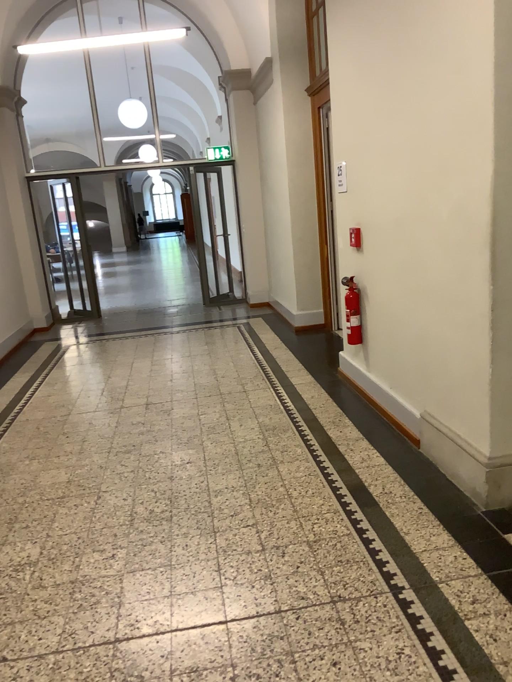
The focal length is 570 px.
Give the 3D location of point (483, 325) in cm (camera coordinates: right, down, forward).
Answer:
(99, -6, 248)

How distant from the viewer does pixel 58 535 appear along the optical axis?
8.95 ft

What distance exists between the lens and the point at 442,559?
2.30 m

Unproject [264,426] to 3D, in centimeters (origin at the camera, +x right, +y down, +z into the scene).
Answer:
(5, 60, 388)

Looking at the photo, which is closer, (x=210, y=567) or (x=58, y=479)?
(x=210, y=567)

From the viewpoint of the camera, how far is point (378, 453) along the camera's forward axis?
3.31 meters

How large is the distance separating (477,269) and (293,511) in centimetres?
142

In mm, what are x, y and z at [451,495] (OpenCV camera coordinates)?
(947, 766, 2770)

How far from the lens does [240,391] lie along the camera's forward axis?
4.62m

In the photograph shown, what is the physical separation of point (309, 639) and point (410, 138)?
2421 mm

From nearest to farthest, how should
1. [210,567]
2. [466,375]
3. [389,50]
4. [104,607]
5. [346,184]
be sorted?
[104,607], [210,567], [466,375], [389,50], [346,184]

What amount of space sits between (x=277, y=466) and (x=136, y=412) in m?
1.50

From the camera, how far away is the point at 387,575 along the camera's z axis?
87.4 inches

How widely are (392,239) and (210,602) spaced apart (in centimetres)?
228

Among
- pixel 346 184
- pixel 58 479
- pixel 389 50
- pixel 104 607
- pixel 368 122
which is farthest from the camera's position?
pixel 346 184

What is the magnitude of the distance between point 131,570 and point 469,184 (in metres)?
2.22

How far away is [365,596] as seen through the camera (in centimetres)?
213

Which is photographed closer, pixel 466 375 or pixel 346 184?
pixel 466 375

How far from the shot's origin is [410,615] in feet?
6.60

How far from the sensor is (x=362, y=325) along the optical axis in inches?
165

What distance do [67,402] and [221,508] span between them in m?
2.32

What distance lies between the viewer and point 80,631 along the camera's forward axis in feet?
6.86

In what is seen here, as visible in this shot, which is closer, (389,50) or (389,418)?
(389,50)
